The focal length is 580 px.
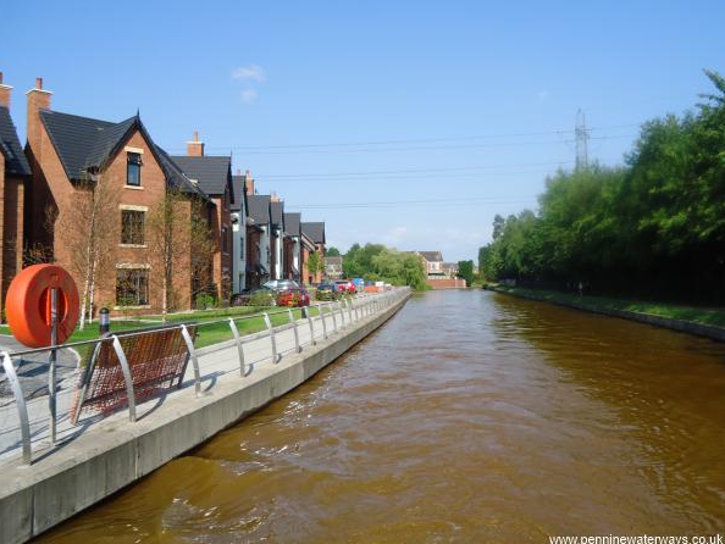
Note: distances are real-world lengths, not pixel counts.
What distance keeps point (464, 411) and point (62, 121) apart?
25.4 metres

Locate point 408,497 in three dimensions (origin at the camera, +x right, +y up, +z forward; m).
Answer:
(0.48, -2.34, 6.06)

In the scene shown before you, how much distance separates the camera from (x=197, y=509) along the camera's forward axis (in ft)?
19.0

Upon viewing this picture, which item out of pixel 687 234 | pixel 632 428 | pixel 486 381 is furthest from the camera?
pixel 687 234

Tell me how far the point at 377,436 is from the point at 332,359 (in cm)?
731

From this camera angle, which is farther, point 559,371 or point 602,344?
point 602,344

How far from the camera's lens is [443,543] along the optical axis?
16.6 ft

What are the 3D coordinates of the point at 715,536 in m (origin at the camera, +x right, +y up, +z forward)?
(3.17, -2.37, 5.24)

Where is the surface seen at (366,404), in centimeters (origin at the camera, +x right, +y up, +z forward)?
(8, -236, 1038)

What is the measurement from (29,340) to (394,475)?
4548 millimetres

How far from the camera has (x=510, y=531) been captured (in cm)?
529

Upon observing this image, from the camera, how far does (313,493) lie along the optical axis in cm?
620

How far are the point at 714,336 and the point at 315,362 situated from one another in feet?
51.9

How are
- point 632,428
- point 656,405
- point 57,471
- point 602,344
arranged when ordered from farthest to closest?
1. point 602,344
2. point 656,405
3. point 632,428
4. point 57,471

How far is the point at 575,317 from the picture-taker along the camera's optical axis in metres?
34.4

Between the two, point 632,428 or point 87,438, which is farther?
point 632,428

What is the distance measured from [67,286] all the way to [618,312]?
3266 centimetres

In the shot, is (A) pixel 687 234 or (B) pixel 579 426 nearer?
(B) pixel 579 426

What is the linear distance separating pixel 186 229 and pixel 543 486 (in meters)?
19.1

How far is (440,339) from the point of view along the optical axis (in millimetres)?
21094

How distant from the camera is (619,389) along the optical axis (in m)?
11.8

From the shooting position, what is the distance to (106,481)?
5719mm

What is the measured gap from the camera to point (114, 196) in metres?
21.8
